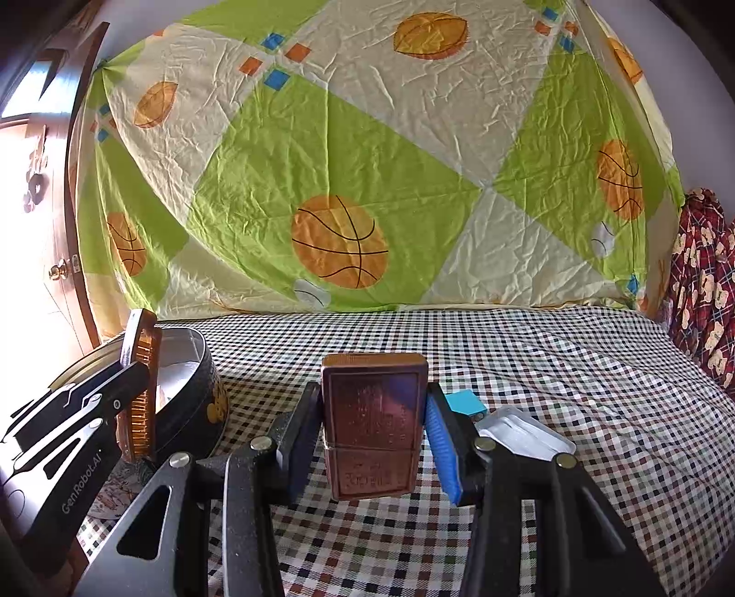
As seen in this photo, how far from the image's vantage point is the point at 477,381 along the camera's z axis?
28.1 cm

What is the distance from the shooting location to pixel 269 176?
0.395 metres

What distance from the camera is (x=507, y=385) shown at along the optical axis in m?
0.266

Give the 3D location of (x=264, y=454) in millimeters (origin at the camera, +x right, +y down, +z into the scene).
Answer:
(-31, 40, 70)

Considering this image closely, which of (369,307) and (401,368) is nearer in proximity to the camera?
(401,368)

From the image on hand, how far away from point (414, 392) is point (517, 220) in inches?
15.92

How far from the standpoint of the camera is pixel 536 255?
1.345 feet

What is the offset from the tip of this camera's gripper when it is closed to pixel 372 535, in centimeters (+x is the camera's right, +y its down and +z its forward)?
(0.0, 10.0, 0.9)

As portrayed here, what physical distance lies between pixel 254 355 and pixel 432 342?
0.253 metres

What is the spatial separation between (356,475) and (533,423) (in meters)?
0.156

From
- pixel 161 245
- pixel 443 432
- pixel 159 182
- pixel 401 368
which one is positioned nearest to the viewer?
pixel 443 432

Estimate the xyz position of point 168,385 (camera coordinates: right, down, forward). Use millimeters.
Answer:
(-260, 88, 287)

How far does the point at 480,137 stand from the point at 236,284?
504 mm

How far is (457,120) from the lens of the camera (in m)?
0.344

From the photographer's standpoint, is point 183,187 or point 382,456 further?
point 183,187

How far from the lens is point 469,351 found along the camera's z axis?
34.9 centimetres

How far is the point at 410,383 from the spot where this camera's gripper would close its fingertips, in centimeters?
2.7

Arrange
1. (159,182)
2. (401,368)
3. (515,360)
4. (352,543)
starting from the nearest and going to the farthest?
1. (401,368)
2. (352,543)
3. (515,360)
4. (159,182)

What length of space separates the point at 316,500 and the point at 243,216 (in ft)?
1.427

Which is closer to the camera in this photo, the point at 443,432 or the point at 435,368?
the point at 443,432

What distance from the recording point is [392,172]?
1.264 feet

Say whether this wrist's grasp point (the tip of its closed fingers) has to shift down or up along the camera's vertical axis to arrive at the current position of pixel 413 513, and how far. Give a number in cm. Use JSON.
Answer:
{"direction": "down", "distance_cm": 9.3}

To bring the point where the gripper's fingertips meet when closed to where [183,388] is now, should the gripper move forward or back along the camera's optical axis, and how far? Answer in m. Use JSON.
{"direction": "forward", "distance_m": 0.051}

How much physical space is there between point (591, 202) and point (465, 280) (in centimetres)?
29.1

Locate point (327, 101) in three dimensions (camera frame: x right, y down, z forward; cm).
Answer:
(-6.8, -33.8, 34.5)

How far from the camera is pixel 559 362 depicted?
295 mm

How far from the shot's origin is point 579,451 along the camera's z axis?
0.550 ft
